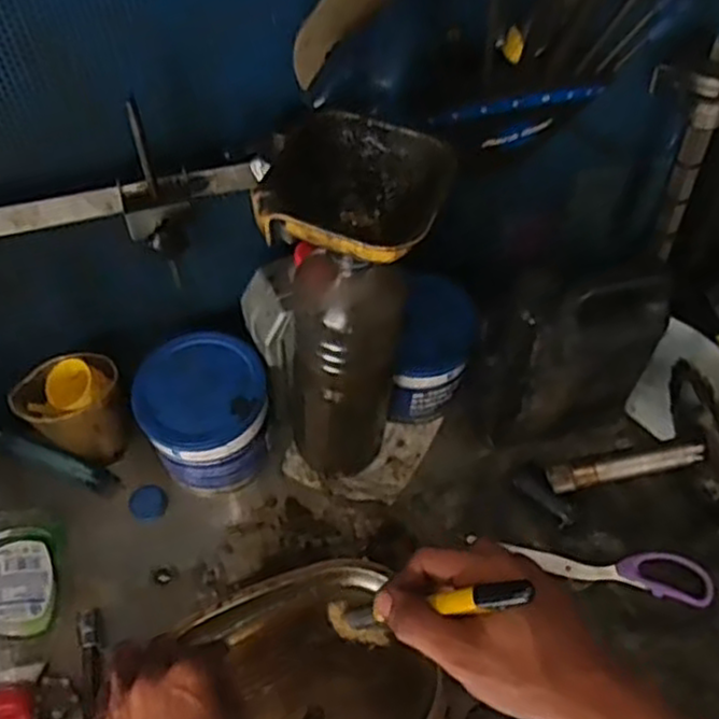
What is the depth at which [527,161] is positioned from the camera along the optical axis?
616mm

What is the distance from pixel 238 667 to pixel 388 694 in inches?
4.39

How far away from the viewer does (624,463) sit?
1.948 ft

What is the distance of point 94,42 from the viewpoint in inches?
17.36

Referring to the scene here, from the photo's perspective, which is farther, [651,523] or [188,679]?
[651,523]

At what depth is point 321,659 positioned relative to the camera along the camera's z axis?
22.35 inches

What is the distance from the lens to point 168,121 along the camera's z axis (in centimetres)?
48.0

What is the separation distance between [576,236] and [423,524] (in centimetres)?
29.1

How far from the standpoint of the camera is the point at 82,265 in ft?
1.863

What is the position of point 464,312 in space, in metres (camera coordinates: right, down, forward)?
(0.090, -0.040, 0.659)

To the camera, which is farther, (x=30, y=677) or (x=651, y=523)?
(x=651, y=523)

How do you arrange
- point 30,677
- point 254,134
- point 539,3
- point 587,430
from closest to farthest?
point 539,3, point 254,134, point 30,677, point 587,430

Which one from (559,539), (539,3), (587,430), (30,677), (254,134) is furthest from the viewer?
(587,430)

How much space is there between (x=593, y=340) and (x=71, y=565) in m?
0.445

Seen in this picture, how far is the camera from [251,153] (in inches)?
20.07

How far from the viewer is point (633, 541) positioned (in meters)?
0.640

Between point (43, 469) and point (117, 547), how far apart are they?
4.14 inches

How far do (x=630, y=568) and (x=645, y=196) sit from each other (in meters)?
0.319

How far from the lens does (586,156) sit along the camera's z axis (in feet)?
2.036

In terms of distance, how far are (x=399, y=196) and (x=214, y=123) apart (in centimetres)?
13.2

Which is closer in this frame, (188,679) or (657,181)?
(188,679)

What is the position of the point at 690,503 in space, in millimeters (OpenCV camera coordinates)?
(275, 119, 636)

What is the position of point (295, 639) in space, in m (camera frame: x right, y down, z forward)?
(-0.048, 0.211, 0.576)
